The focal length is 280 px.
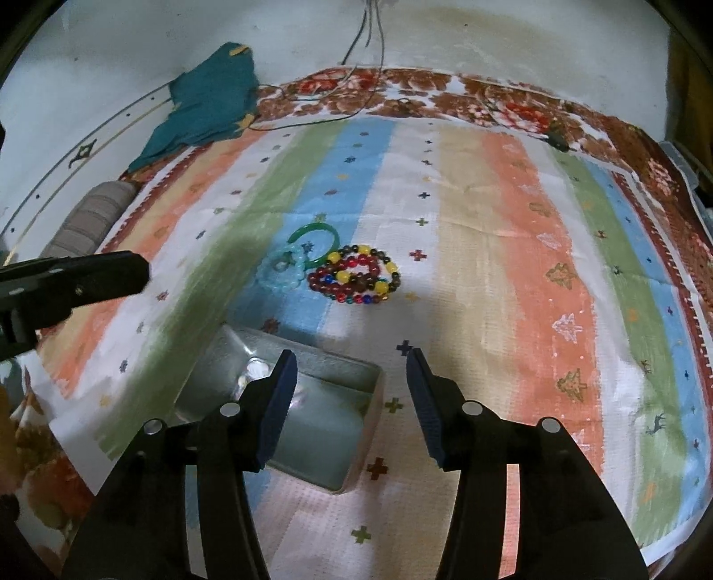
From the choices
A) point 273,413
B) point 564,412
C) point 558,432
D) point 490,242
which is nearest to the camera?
point 558,432

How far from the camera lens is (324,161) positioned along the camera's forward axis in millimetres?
477

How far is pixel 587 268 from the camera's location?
0.921ft

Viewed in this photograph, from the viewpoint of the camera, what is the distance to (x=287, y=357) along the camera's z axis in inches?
4.35

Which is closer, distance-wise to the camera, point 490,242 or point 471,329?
point 471,329

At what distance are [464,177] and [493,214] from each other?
10.3 centimetres

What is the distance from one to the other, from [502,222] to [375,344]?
0.247 meters

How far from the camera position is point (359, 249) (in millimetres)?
327

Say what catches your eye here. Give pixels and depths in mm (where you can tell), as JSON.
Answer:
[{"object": "striped cloth", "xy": [513, 268], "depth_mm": 290}, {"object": "pale blue beaded bracelet", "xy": [282, 274]}, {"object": "grey roll", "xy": [94, 219]}, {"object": "teal garment", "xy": [210, 98], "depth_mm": 659}, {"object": "green bangle", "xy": [313, 241]}, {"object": "red floral blanket", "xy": [446, 96], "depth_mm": 630}]

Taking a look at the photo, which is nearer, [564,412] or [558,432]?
[558,432]

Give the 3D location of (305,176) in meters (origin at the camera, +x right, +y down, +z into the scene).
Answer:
(-0.091, -0.201, 0.452)

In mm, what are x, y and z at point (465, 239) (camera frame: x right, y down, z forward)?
(136, -62, 320)

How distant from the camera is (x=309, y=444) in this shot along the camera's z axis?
204 mm

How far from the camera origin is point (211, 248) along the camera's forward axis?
0.363 metres

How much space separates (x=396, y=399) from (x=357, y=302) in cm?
10.9

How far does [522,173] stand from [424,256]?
31.2cm

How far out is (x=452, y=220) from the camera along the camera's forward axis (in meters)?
0.343

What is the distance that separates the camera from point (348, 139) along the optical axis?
1.731ft
